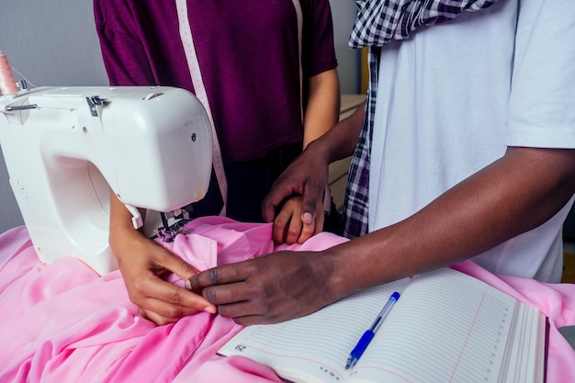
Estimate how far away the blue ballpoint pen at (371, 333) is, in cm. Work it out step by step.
Edge pixels: (396, 291), (345, 369)
Actual size across the line of sight ≈ 11.6 cm
Apparent size = √((396 − 345)² + (369 − 291)²) = 93 px
Focal length ≈ 420 px
Distance = focal length × actual size ÷ apparent size = 420 × 11.6 ÷ 93 = 52.4 cm
